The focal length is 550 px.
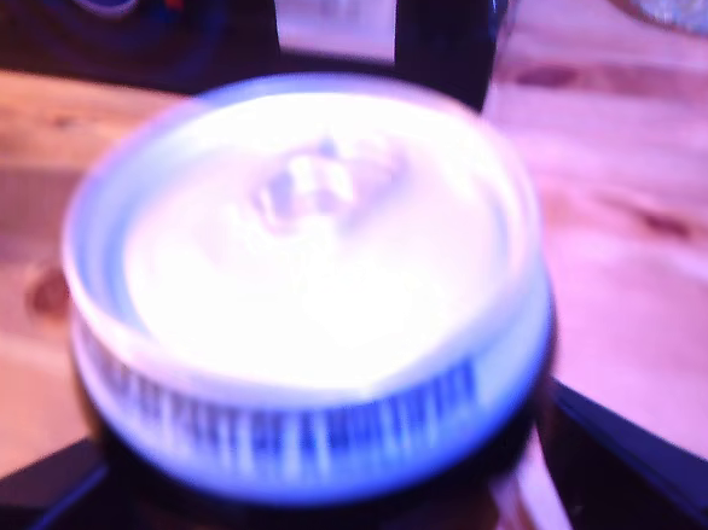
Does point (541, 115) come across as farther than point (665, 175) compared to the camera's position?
Yes

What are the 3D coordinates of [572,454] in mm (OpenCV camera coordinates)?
(44, 38, 110)

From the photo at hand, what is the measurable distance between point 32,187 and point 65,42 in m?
0.11

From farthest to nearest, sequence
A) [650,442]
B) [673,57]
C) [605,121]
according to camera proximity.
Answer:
[673,57], [605,121], [650,442]

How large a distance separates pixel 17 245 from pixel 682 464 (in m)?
0.26

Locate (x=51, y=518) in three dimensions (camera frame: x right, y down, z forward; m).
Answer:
(-0.042, 0.035, 0.075)

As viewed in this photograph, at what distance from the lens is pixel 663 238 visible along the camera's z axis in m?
0.23

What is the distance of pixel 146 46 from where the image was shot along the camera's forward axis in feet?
1.02

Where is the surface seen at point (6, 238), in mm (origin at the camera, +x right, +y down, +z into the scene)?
(-153, -12, 245)

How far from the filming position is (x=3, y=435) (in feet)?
0.57

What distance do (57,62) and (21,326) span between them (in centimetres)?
20.6

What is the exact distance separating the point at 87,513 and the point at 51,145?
0.892 feet

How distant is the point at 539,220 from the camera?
0.23 meters

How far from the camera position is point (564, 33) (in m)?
0.39

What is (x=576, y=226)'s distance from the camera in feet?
0.78

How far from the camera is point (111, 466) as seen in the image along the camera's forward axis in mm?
90

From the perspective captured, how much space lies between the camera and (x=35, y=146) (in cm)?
30.1

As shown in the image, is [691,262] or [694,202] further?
[694,202]

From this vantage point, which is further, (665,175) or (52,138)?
(52,138)

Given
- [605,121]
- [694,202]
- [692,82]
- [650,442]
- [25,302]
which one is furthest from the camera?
[692,82]

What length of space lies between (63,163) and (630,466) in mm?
292

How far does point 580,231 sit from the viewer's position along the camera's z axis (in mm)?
236

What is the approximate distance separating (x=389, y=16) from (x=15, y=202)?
0.20 meters
